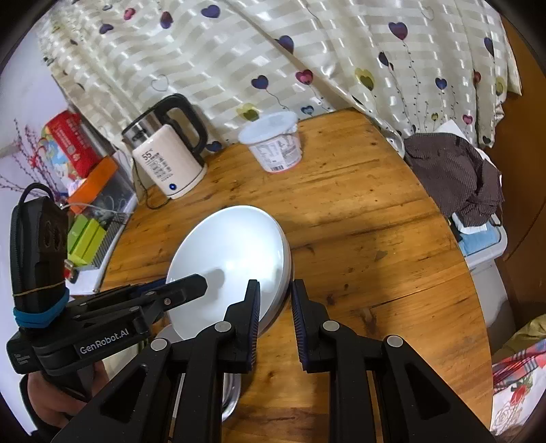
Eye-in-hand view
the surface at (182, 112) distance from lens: 0.440 meters
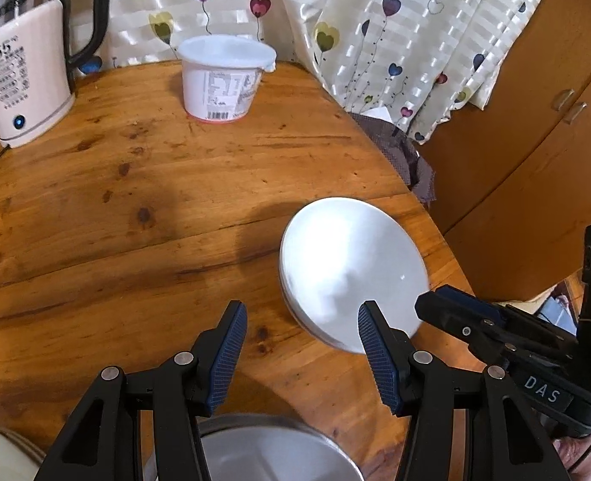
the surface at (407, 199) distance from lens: 0.322 meters
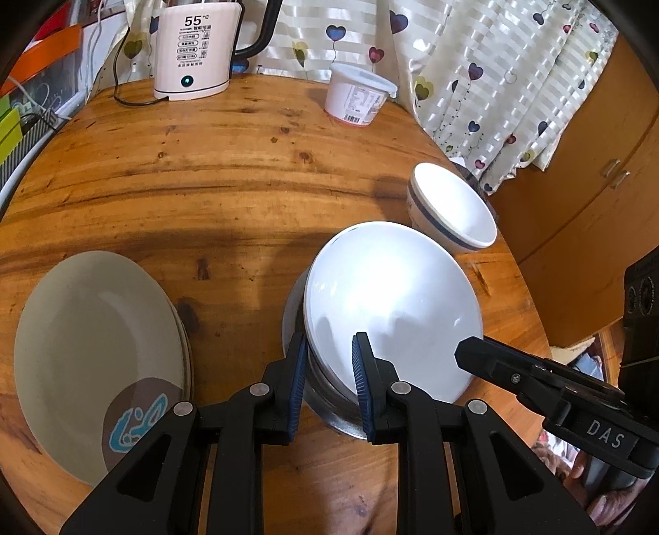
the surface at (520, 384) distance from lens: 0.087 meters
